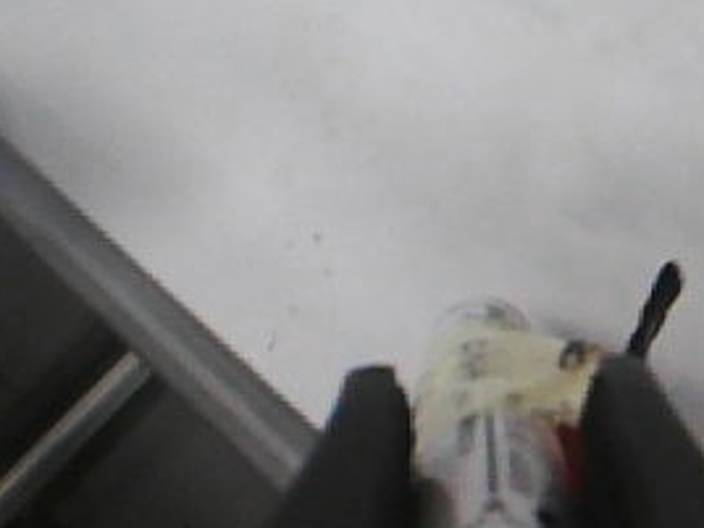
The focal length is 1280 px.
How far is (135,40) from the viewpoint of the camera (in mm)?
313

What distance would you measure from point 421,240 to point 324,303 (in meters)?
0.035

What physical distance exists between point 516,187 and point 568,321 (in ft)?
0.088

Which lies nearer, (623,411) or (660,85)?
(623,411)

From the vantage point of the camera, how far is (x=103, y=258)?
344mm

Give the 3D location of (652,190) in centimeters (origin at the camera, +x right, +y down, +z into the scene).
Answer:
(5.2, -1.2, 21.9)

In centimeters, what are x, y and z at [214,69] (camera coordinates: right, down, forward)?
(-3.1, -4.4, 29.2)

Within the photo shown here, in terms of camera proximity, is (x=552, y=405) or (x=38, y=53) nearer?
(x=552, y=405)

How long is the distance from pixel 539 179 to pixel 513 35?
0.027m

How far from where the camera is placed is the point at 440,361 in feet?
0.364

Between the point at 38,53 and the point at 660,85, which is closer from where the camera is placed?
the point at 660,85

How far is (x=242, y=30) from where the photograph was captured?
0.925ft

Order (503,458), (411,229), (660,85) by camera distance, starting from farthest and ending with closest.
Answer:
1. (411,229)
2. (660,85)
3. (503,458)

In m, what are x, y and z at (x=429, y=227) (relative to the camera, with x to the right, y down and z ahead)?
(0.015, -0.007, 0.257)

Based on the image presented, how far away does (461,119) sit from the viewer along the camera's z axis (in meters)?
0.244

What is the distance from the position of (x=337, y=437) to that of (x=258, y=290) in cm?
20.2

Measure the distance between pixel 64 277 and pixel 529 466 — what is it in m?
0.276

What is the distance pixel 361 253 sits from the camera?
272 mm

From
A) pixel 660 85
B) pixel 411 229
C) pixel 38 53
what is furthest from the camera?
pixel 38 53

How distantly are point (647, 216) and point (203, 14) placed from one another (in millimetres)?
120

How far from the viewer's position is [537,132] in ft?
0.764

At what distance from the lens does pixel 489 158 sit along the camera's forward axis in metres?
0.242

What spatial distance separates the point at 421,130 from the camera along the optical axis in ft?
0.826
